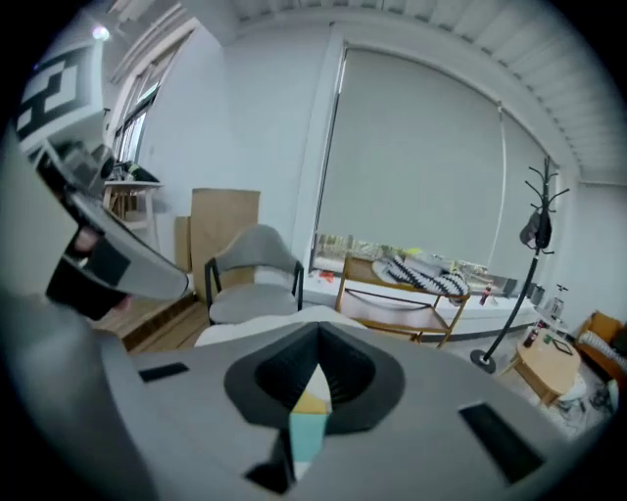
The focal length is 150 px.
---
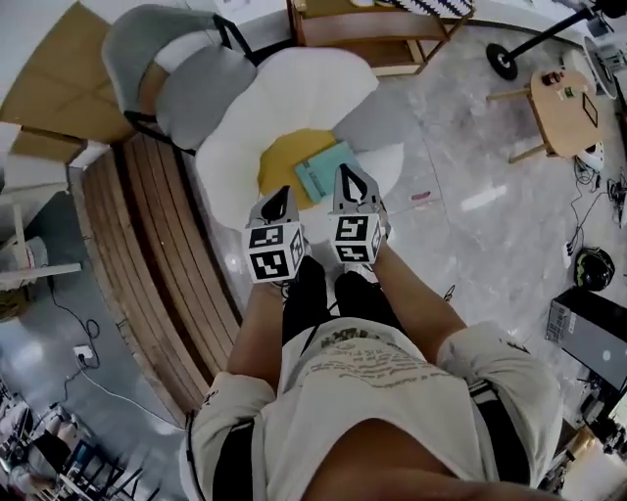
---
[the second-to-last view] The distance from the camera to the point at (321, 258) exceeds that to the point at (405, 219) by 0.29 meters.
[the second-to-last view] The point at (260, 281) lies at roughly 1.09 meters from the camera.
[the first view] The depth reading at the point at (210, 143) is 0.88 meters.
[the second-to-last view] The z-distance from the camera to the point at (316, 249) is 1.28 meters.
